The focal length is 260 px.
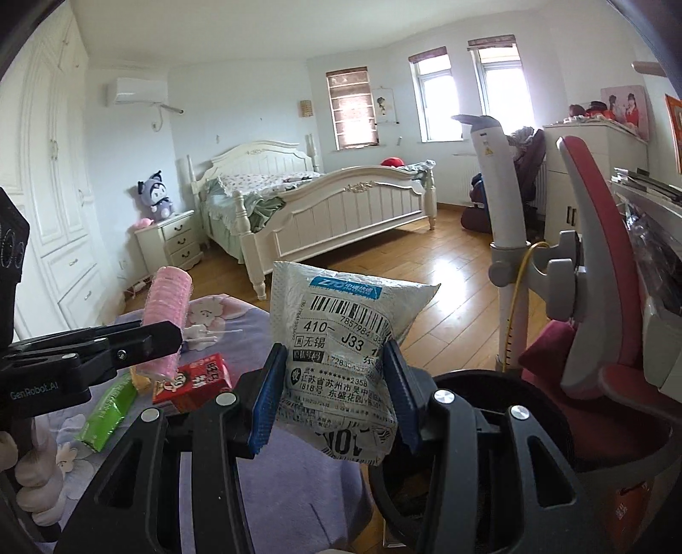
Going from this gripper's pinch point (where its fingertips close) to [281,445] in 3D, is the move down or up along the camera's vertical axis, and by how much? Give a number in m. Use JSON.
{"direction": "down", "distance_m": 0.090}

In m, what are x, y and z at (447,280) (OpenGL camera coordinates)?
(0.698, 0.028, -1.518)

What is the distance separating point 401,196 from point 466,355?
5.312ft

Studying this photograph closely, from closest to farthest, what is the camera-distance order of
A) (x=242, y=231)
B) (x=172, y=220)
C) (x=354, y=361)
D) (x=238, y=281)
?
1. (x=354, y=361)
2. (x=242, y=231)
3. (x=238, y=281)
4. (x=172, y=220)

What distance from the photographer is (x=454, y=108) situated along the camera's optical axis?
8.368 ft

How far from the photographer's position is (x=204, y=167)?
2.870 meters

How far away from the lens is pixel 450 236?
2.251 m

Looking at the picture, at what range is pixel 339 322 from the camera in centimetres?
11.0

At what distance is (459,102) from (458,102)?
0.044 feet

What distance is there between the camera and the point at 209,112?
2640 mm

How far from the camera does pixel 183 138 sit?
257.0 centimetres

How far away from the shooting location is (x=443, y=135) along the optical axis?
112.53 inches

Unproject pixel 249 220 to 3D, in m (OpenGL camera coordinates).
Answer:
(-0.502, 0.383, -1.466)

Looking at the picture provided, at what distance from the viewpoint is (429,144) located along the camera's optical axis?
3001 millimetres

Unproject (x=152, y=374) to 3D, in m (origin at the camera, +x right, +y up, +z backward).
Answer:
(-0.101, -0.050, -0.114)

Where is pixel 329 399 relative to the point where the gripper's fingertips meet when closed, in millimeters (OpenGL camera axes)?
(-3, -9, 33)

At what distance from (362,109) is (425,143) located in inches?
45.77

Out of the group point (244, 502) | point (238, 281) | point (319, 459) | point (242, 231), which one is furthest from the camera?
point (238, 281)

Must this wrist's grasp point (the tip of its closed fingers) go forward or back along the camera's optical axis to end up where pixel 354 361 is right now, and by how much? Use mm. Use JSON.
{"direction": "back", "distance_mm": 28}

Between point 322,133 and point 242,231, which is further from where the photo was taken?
point 322,133

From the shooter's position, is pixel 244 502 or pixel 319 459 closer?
pixel 244 502

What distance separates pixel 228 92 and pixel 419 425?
4038mm

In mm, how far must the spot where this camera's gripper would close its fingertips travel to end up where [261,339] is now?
205

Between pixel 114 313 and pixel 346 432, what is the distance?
226.1 centimetres

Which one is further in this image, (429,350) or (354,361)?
(429,350)

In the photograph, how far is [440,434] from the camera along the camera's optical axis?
6.3cm

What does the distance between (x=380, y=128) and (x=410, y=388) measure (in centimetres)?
418.9
